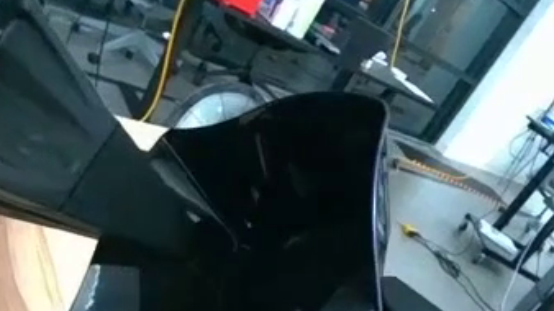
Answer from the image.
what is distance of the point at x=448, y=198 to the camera Around 14 ft
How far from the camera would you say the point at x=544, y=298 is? Around 9 ft
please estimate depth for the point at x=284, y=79 Around 13 ft
